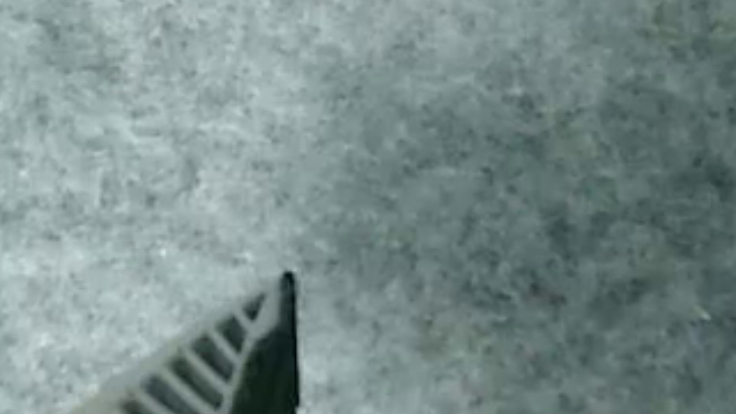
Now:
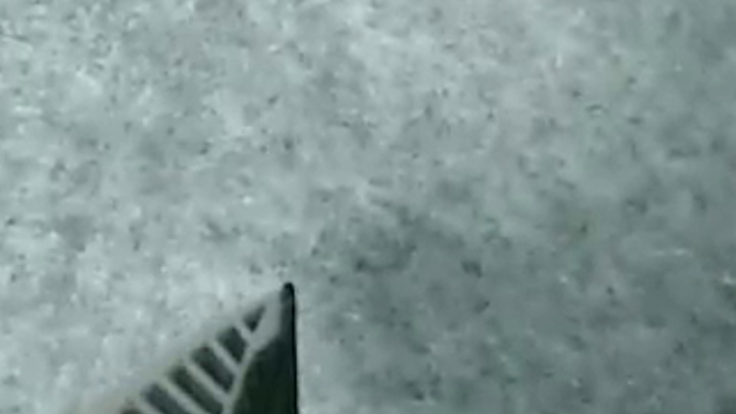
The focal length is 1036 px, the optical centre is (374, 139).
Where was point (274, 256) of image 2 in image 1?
[66, 219]
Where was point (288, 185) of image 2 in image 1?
[55, 145]
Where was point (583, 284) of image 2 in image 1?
[374, 145]
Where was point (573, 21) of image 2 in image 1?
out of view
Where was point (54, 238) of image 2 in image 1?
out of view
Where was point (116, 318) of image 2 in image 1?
out of view
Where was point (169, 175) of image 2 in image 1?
out of view
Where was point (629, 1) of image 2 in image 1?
out of view
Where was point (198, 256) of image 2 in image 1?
out of view
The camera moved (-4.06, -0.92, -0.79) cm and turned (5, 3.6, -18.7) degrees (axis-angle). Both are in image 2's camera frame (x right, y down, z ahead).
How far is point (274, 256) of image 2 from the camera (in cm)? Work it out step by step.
Same point in image 1: (66, 219)
Lens distortion: small
With the camera's turn undone = (66, 219) rotated by (-5, -3.6, 18.7) degrees = (-32, 195)
Shift in x = -32 - 274 = -306 px
Pixels from centre = -32 - 374 = -406 px
Depth = (focal length * move right - pixels from centre * move ahead) / shift = (1036 * (-4.06) - (-406) * (-0.79)) / (-306) = (-4206.16 - 320.74) / (-306) = -4526.9 / (-306) = 14.8 cm
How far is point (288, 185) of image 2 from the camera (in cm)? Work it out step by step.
Same point in image 1: (55, 145)
Lens distortion: small
With the camera's turn undone = (55, 145) rotated by (-5, -3.6, 18.7) degrees = (-16, 119)
Shift in x = -16 - 288 = -304 px
Pixels from centre = -16 - 374 = -390 px
Depth = (focal length * move right - pixels from centre * move ahead) / shift = (1036 * (-4.06) - (-390) * (-0.79)) / (-304) = (-4206.16 - 308.1) / (-304) = -4514.26 / (-304) = 14.8 cm
